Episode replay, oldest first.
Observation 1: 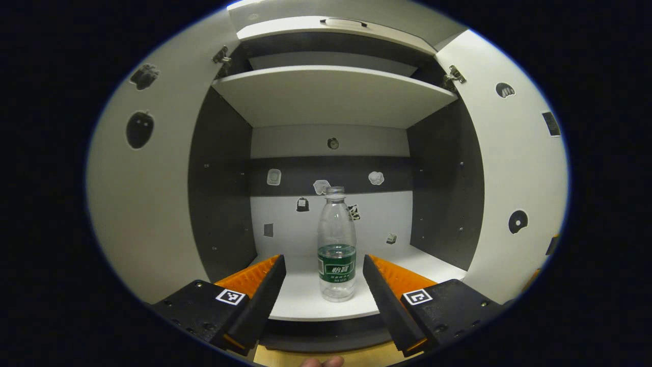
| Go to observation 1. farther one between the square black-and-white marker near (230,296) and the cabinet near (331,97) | cabinet |
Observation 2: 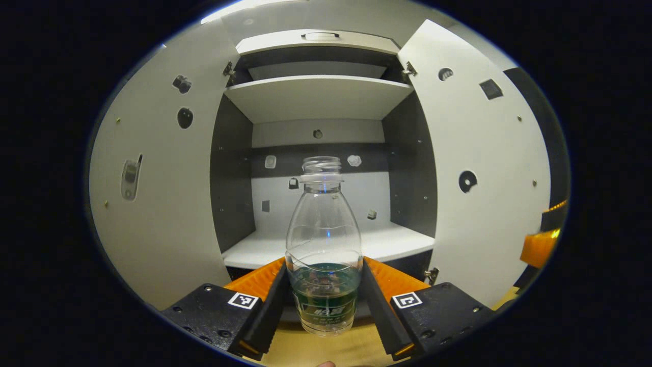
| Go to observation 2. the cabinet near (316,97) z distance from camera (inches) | 15.6 |
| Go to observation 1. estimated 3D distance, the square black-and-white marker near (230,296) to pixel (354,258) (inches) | 7.9 |
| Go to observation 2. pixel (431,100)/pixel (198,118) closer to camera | pixel (198,118) |
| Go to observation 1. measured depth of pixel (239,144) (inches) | 13.7 |
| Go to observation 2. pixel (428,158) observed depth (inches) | 13.0 |
